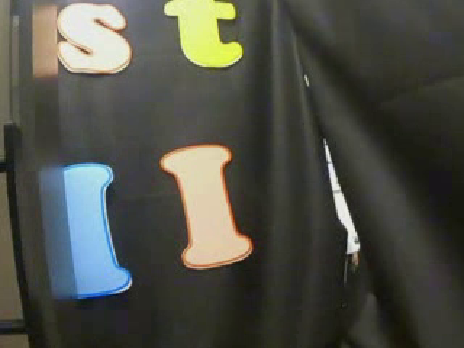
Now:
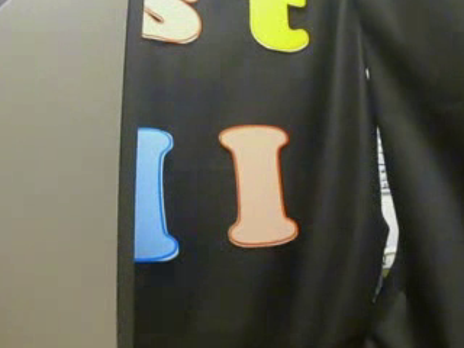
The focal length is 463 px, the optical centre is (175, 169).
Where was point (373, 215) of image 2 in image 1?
[329, 222]
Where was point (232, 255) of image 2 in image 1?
[188, 279]
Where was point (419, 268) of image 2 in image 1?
[382, 271]
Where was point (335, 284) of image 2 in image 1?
[300, 296]
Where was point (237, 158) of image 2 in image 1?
[181, 182]
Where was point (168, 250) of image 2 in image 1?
[122, 281]
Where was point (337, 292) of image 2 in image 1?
[302, 303]
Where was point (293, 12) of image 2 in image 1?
[224, 25]
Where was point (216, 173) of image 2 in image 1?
[161, 199]
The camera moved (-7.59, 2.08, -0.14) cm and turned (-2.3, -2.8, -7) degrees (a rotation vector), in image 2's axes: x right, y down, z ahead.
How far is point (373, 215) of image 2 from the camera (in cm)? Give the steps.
In image 1: (329, 222)
Lens distortion: too large to triangulate
Estimated depth: about 104.3 cm
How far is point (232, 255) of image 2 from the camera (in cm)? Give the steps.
In image 1: (188, 279)
Lens distortion: too large to triangulate
Estimated depth: about 99.2 cm
